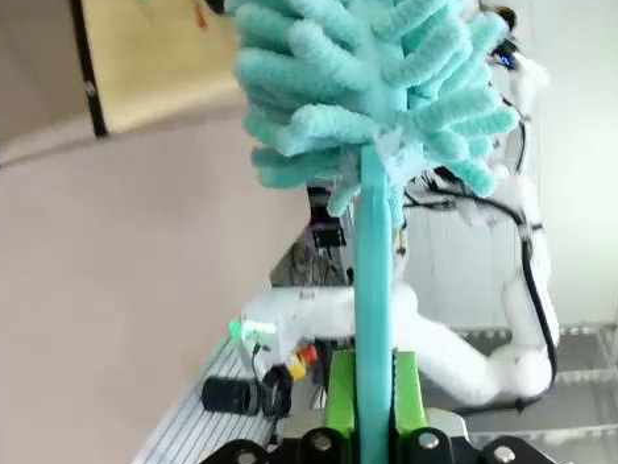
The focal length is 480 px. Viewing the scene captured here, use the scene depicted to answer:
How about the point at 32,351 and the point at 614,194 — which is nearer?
the point at 32,351

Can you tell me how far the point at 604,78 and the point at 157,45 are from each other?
11.342 feet

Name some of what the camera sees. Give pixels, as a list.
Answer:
- teal duster (347,54)

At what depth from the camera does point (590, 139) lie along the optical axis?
3033 mm

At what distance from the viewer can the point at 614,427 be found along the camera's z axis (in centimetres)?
260.6

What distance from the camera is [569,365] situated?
3341 millimetres

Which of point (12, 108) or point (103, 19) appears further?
point (12, 108)

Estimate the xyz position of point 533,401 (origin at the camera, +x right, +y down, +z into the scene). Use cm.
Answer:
(47.1, 36.0, 89.0)

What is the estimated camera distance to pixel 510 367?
907 mm

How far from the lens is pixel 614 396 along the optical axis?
2.903 metres

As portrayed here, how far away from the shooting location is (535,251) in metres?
0.952

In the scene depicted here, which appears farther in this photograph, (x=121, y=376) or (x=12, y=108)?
(x=121, y=376)

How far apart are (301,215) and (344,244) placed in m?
1.088

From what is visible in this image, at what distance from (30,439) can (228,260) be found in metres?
0.459

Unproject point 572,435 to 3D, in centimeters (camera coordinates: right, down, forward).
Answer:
(179.6, 140.6, 272.3)

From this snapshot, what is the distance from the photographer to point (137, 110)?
13.49 inches

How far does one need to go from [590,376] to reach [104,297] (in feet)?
12.258

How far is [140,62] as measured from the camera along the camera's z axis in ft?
1.126
